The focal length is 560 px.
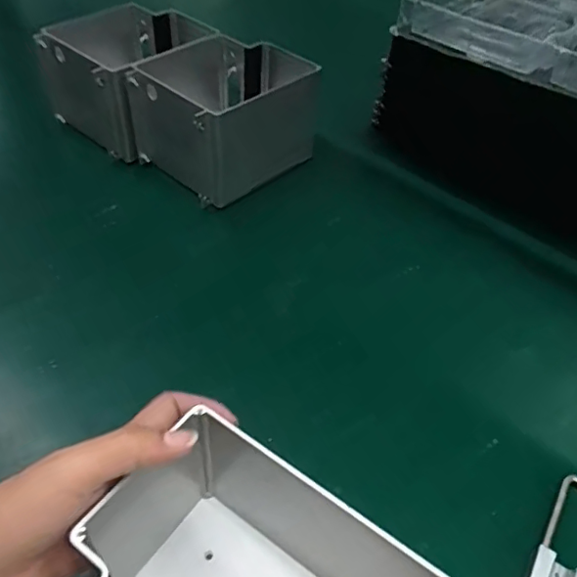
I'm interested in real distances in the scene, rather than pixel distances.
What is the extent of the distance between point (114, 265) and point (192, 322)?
15.9 centimetres

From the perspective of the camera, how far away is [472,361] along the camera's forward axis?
0.457m

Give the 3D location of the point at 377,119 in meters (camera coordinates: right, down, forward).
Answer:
(0.114, -0.214, 0.705)

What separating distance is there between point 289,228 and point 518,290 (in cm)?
32.1

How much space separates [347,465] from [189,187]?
13.35 inches

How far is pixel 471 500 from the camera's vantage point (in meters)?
0.379

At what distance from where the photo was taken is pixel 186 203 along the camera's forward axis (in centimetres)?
59.8

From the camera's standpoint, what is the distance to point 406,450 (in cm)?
39.8

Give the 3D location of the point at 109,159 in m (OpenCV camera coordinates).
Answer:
(-0.200, -0.143, 0.619)

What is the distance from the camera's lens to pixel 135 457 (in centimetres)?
25.2

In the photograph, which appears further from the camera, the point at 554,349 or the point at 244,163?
the point at 244,163

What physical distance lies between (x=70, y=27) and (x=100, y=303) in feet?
1.048

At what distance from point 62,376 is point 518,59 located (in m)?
0.640

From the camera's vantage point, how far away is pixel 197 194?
57.9 cm

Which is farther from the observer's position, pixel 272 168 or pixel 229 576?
pixel 272 168

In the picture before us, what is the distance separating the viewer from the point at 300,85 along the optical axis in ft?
1.836

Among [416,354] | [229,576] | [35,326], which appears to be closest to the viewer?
[229,576]

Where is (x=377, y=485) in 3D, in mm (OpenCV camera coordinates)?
(62, 137, 385)

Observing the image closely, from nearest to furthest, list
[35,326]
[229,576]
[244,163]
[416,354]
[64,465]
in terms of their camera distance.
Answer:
1. [64,465]
2. [229,576]
3. [416,354]
4. [244,163]
5. [35,326]

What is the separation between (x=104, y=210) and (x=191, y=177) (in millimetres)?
96

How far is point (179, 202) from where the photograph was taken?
601mm

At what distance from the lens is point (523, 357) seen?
46.5cm
